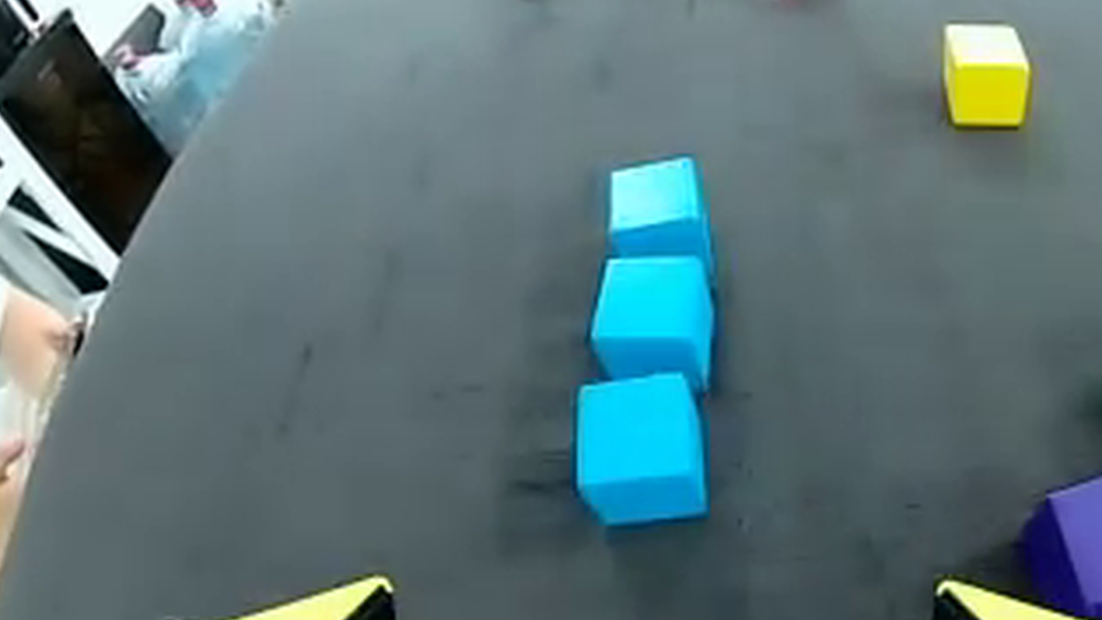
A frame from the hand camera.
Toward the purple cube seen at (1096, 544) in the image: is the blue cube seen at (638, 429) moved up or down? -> Down
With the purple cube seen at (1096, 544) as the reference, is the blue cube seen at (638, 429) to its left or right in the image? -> Left
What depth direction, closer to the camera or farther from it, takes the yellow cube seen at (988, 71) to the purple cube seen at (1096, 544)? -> Closer
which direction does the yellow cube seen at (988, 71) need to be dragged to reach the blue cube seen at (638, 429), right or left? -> Left
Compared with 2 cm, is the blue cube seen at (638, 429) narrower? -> No
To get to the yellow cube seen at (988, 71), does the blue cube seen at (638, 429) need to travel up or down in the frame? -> Up
